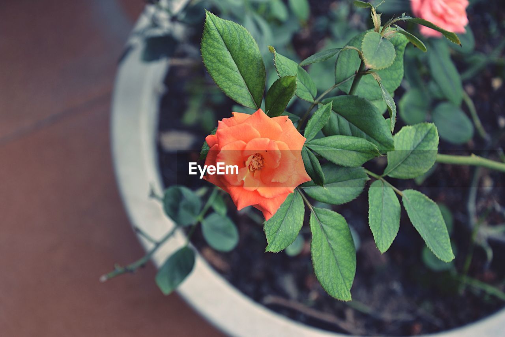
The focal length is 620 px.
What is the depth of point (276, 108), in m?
0.301
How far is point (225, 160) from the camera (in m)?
0.276
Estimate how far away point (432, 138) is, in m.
0.329
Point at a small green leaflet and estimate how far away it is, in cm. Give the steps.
Location: (233, 60)
Edges: (207, 10), (257, 108)
Apparent span = √((257 − 207)² + (108 − 10)²) = 110 px
Real span ≈ 5.4 cm
Distance = focal length × real span / apparent span = 620 × 5.4 / 110 = 30.4 cm
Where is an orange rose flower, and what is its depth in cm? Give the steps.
Location: (257, 159)
Edges: (232, 113), (283, 202)
Apparent span = √((283 − 232)² + (202 − 113)²) = 103 px
Real span ≈ 4.6 cm
Distance = focal length × real span / apparent span = 620 × 4.6 / 103 = 27.7 cm
